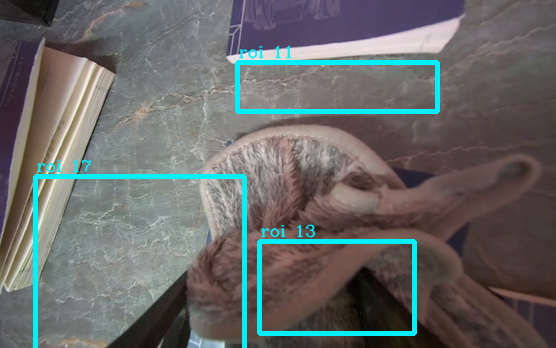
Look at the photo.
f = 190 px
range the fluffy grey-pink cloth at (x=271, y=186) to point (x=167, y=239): 9.3 centimeters
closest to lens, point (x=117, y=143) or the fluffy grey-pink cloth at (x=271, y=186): the fluffy grey-pink cloth at (x=271, y=186)
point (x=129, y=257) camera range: 15.4 centimeters
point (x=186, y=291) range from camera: 7.7 centimeters
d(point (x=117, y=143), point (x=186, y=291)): 15.2 centimeters
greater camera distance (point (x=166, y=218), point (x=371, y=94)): point (x=166, y=218)
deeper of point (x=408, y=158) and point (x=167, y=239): point (x=167, y=239)
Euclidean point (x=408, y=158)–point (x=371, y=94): 4.2 centimeters
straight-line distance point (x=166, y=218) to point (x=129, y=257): 4.4 centimeters
